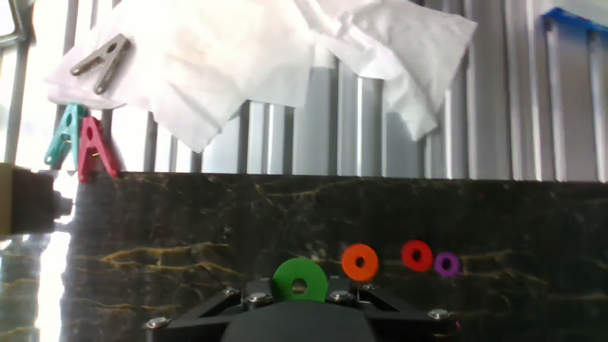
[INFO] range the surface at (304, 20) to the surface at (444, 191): 19.8 centimetres.
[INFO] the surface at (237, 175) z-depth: 37.4 centimetres.
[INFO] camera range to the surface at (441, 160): 38.1 centimetres.
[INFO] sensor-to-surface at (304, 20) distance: 39.2 centimetres.
